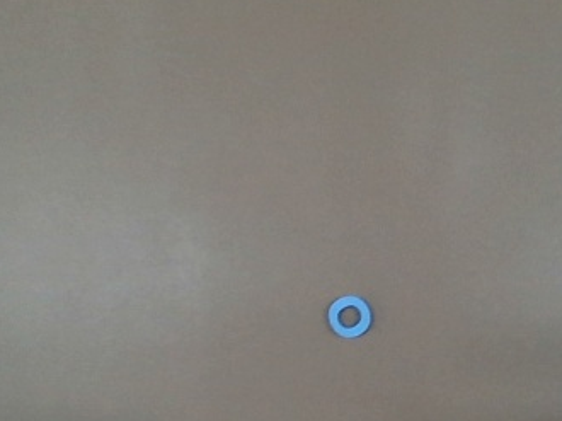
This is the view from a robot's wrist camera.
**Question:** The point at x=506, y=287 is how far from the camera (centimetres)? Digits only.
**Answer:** 51.3

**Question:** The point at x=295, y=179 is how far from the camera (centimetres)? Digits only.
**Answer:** 54.3

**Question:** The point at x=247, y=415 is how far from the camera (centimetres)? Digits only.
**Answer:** 51.9

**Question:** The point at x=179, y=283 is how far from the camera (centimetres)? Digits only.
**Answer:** 54.1

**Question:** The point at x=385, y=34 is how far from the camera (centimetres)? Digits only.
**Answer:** 55.3

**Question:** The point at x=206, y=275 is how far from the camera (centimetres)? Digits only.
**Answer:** 53.9

